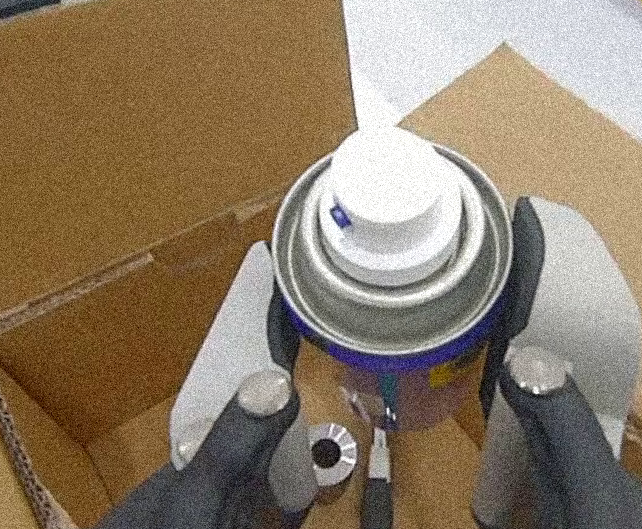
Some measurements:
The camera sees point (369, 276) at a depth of 9.2 cm.
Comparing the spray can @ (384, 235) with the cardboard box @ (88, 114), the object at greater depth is the cardboard box.
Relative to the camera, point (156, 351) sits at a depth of 37.7 cm.
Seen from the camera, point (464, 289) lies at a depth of 9.6 cm.
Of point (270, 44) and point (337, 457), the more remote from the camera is point (337, 457).
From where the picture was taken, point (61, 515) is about 24.4 cm away.
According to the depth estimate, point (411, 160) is 8.8 cm from the camera.
